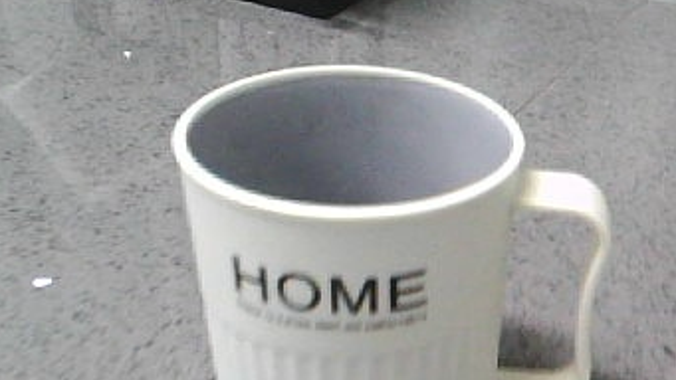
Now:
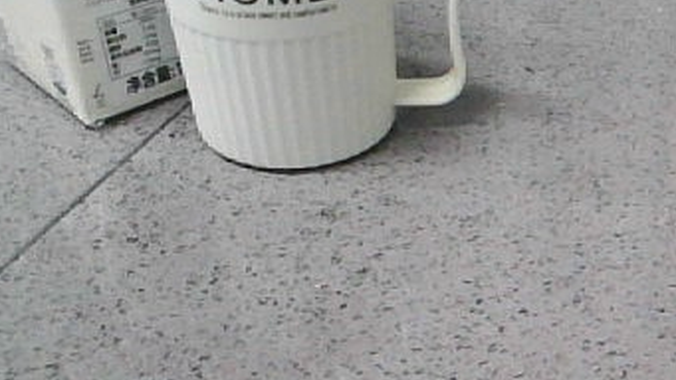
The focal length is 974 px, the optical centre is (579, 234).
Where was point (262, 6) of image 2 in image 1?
[322, 315]
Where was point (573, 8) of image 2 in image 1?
out of view
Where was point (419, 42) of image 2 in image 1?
[531, 293]
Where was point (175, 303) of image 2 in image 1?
out of view
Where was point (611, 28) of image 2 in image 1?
out of view
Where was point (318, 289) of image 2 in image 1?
out of view
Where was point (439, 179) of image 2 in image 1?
out of view
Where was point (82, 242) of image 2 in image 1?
out of view
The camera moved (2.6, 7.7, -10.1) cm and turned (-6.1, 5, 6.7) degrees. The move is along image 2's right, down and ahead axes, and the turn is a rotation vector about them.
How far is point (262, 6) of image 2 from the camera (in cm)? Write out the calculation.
Same point in image 1: (322, 315)
Lens distortion: small
Corrected for the turn = (322, 315) rotated by (6.1, -5, -6.7) degrees = (236, 247)
Shift in y = 247 − 6 = 241 px
Pixels from centre = 247 − 234 = 13 px
Depth = (focal length × move down − pixels from centre × move ahead) ÷ shift = (974 × 7.7 − 13 × (-10.1)) ÷ 241 = (7499.8 − (-131.3)) ÷ 241 = 7631.1 ÷ 241 = 31.7 cm
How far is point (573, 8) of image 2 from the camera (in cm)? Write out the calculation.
Same point in image 1: out of view, so can't triangulate
Depth ≈ 49.3 cm
